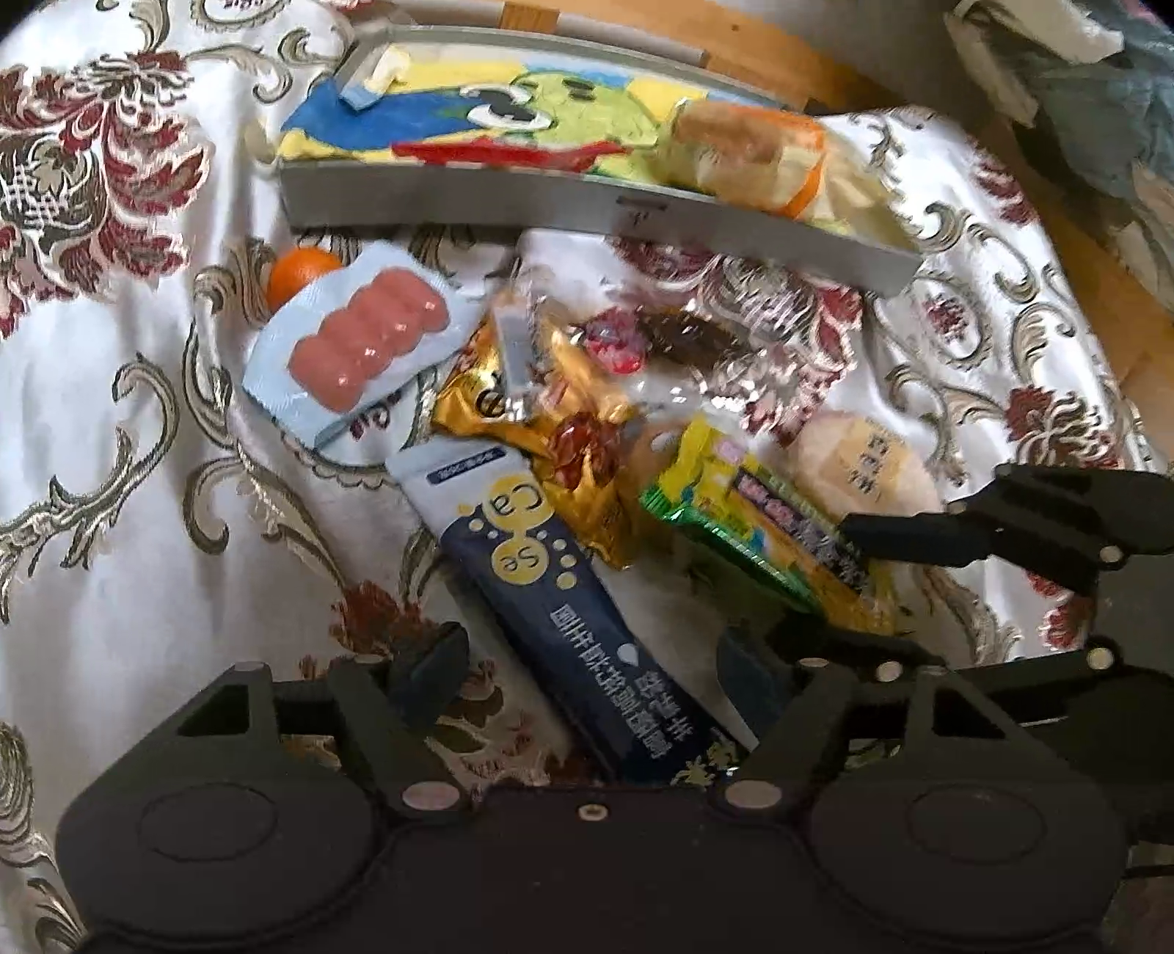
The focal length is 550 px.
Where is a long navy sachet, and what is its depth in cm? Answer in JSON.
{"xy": [587, 609], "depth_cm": 15.0}
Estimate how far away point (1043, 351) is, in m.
0.256
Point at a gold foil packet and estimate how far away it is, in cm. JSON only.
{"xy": [558, 434], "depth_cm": 19.3}
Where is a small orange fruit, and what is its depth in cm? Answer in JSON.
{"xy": [297, 267], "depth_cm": 17.8}
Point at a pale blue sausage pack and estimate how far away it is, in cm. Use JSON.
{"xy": [359, 344], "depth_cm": 17.2}
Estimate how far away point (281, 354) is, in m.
0.163
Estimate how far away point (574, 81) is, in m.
0.334
